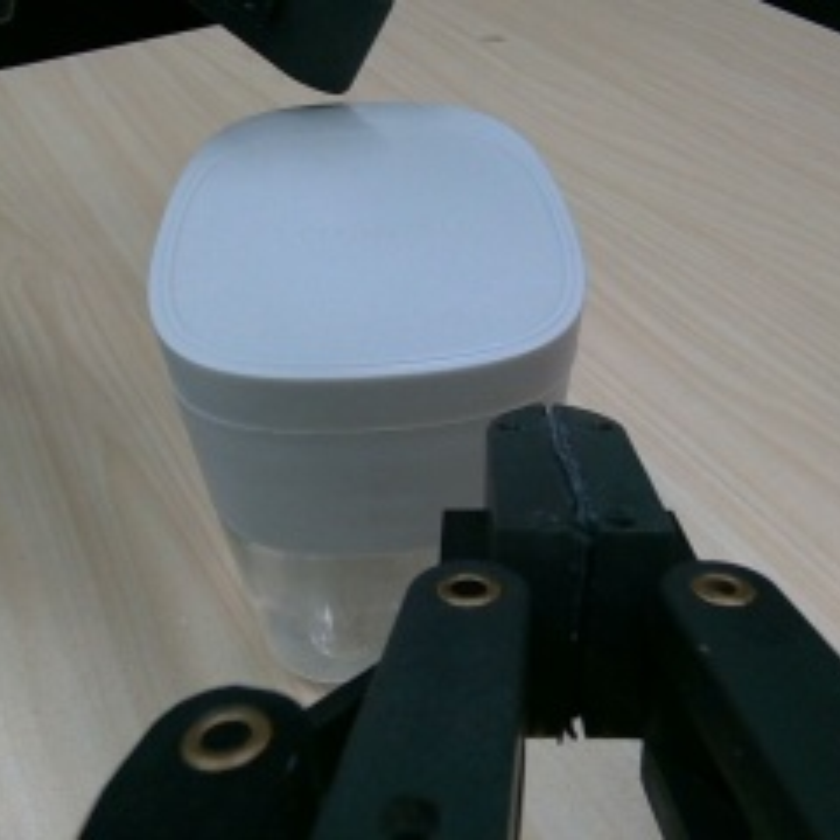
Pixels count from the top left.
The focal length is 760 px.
Query: What's the grasp width for the white lid?
Result: approximately 0.073 m
Query: What's the depth of the white lid in this frame?
Result: approximately 0.126 m
